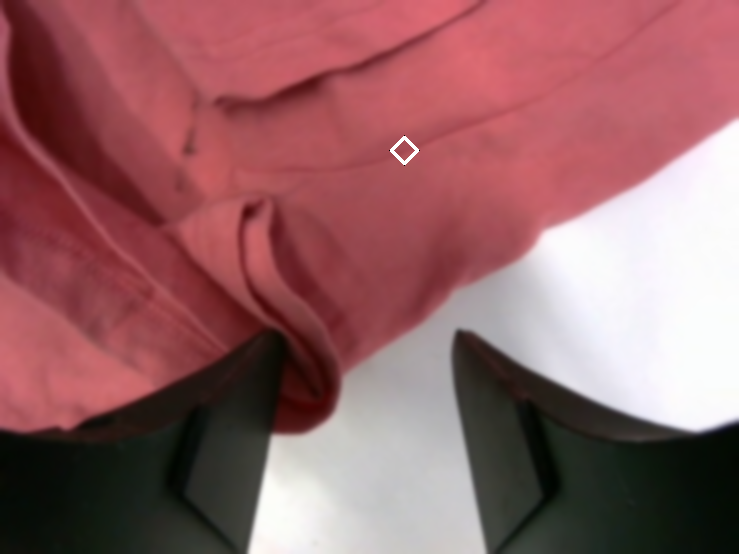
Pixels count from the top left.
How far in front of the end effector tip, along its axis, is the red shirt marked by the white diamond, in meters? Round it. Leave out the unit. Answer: 0.06
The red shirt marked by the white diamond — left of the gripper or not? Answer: no
